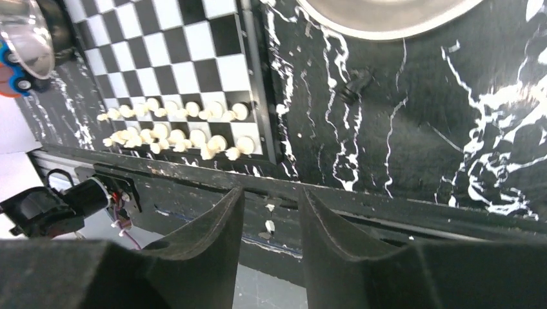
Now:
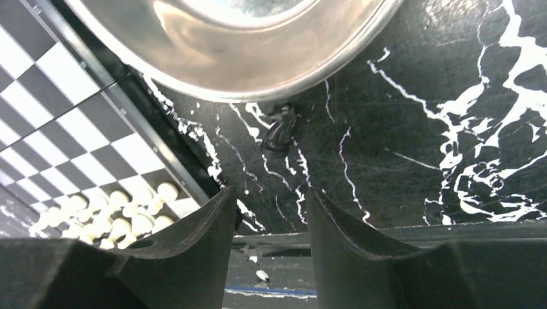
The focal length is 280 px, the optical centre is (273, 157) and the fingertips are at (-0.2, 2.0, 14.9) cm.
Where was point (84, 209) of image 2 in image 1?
[153, 112]
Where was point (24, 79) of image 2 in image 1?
out of view
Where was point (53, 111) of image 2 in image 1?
[186, 19]
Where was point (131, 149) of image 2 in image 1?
[231, 67]
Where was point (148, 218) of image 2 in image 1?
[204, 134]
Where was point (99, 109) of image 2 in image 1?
[224, 26]
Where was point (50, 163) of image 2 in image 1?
[151, 63]
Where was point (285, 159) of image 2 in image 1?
[345, 112]
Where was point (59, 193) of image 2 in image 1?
[139, 93]
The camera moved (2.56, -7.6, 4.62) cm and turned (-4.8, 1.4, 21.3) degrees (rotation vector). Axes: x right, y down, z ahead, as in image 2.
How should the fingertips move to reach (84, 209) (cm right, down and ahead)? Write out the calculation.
Match in image 1: (153, 112)
Lens distortion: small
Corrected for the turn = (153, 112) rotated by (4.8, -1.4, -21.3) degrees = (131, 137)
Parallax in y = 137 - 209 = -72 px
Pixels from centre = 137 - 157 = -20 px
Depth = (focal length * move down - pixels from centre * move ahead) / parallax = (280 * (-7.6) - (-20) * 4.62) / (-72) = (-2128 - (-92.4)) / (-72) = -2035.6 / (-72) = 28.3 cm
Right of the camera ~ -19.4 cm
Down from the camera ~ 5.4 cm
From the fingertips = (right, down, depth) - fingertips = (-19.4, 5.4, 28.3) - (-0.2, 2.0, 14.9) = (-19.2, 3.4, 13.4) cm
If I closed now, would that point be between the fingertips? no
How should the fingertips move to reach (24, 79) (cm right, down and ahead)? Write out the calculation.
Match in image 1: out of view, so can't triangulate
Estimated depth ~ 18.6 cm
Right of the camera ~ -16.9 cm
Down from the camera ~ -5.3 cm
From the fingertips = (right, down, depth) - fingertips = (-16.9, -5.3, 18.6) - (-0.2, 2.0, 14.9) = (-16.7, -7.3, 3.7) cm
If I closed now, would that point be between the fingertips? no
